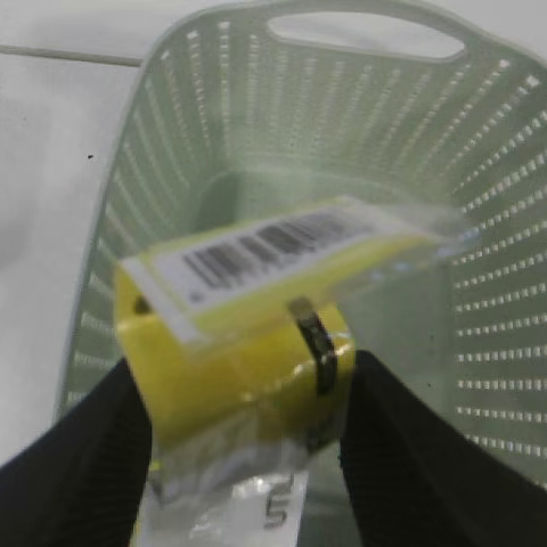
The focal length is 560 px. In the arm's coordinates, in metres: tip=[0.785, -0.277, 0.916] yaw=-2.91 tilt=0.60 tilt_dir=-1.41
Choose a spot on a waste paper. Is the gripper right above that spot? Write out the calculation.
Waste paper: at (235, 342)
Going straight down, the gripper lands at: (241, 369)
Offset right in the image ≈ -0.003 m
Offset up in the image ≈ 0.006 m
Image right, in the arm's axes = (cos(yaw), sin(yaw)) = (cos(-2.91), sin(-2.91)) = (-0.973, -0.230)
Image up, in the arm's axes = (-sin(yaw), cos(yaw)) = (0.230, -0.973)
Move = offset right × image right + offset up × image up = -0.003 × (-0.973, -0.230) + 0.006 × (0.230, -0.973) = (0.004, -0.005) m
Target = tip + move = (0.785, -0.277) + (0.004, -0.005) = (0.789, -0.282) m
Length of the move = √(0.004² + (-0.005)²) = 0.006 m
Lined up (within 0.02 m)? 0.006 < 0.02, so yes
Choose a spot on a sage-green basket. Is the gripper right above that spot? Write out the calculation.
Sage-green basket: at (517, 262)
Going straight down, the gripper lands at: (241, 369)
Offset right in the image ≈ 0.106 m
Offset up in the image ≈ 0.035 m
Image right, in the arm's axes = (cos(yaw), sin(yaw)) = (cos(-2.91), sin(-2.91)) = (-0.973, -0.230)
Image up, in the arm's axes = (-sin(yaw), cos(yaw)) = (0.230, -0.973)
Move = offset right × image right + offset up × image up = 0.106 × (-0.973, -0.230) + 0.035 × (0.230, -0.973) = (-0.095, -0.058) m
Target = tip + move = (0.785, -0.277) + (-0.095, -0.058) = (0.690, -0.335) m
Length of the move = √((-0.095)² + (-0.058)²) = 0.111 m
Lined up (within 0.02 m)? 0.111 ≥ 0.02, so no
